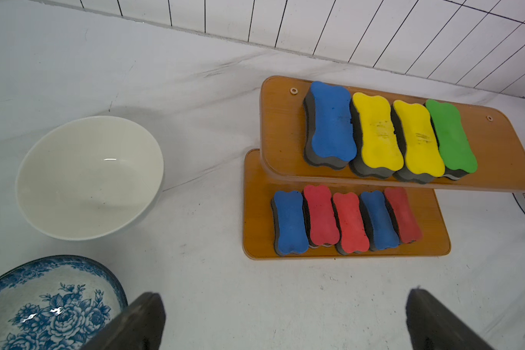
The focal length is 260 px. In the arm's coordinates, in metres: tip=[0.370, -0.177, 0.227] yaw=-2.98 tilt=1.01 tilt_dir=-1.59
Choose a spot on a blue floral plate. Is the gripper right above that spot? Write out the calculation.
Blue floral plate: pixel (32, 317)
Spot straight below the gripper: (222, 307)
Error right in the picture: about -0.162 m
Error up in the picture: about -0.007 m
Picture right, in the arm's axes = (cos(yaw), sin(yaw)) = (cos(-2.98), sin(-2.98)) = (-0.987, -0.161)
Picture up, in the arm's axes = (-sin(yaw), cos(yaw)) = (0.161, -0.987)
Move = error right * picture right + error up * picture up = -0.162 * (-0.987, -0.161) + (-0.007) * (0.161, -0.987) = (0.159, 0.033) m
Goal = tip + move = (0.370, -0.177) + (0.159, 0.033) = (0.529, -0.144) m
Length of the move = sqrt(0.159^2 + 0.033^2) = 0.162 m
Lined up (within 0.02 m)? 0.162 >= 0.02, so no
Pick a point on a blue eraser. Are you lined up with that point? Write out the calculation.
Blue eraser: pixel (291, 237)
Spot straight below the gripper: (222, 307)
Error right in the picture: about 0.067 m
Error up in the picture: about 0.065 m
Picture right, in the arm's axes = (cos(yaw), sin(yaw)) = (cos(-2.98), sin(-2.98)) = (-0.987, -0.161)
Picture up, in the arm's axes = (-sin(yaw), cos(yaw)) = (0.161, -0.987)
Move = error right * picture right + error up * picture up = 0.067 * (-0.987, -0.161) + 0.065 * (0.161, -0.987) = (-0.056, -0.075) m
Goal = tip + move = (0.370, -0.177) + (-0.056, -0.075) = (0.314, -0.252) m
Length of the move = sqrt((-0.056)^2 + (-0.075)^2) = 0.094 m
Lined up (within 0.02 m)? 0.094 >= 0.02, so no
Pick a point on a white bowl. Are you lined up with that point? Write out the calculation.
White bowl: pixel (88, 181)
Spot straight below the gripper: (222, 307)
Error right in the picture: about -0.159 m
Error up in the picture: about 0.116 m
Picture right, in the arm's axes = (cos(yaw), sin(yaw)) = (cos(-2.98), sin(-2.98)) = (-0.987, -0.161)
Picture up, in the arm's axes = (-sin(yaw), cos(yaw)) = (0.161, -0.987)
Move = error right * picture right + error up * picture up = -0.159 * (-0.987, -0.161) + 0.116 * (0.161, -0.987) = (0.176, -0.089) m
Goal = tip + move = (0.370, -0.177) + (0.176, -0.089) = (0.546, -0.266) m
Length of the move = sqrt(0.176^2 + (-0.089)^2) = 0.197 m
Lined up (within 0.02 m)? 0.197 >= 0.02, so no
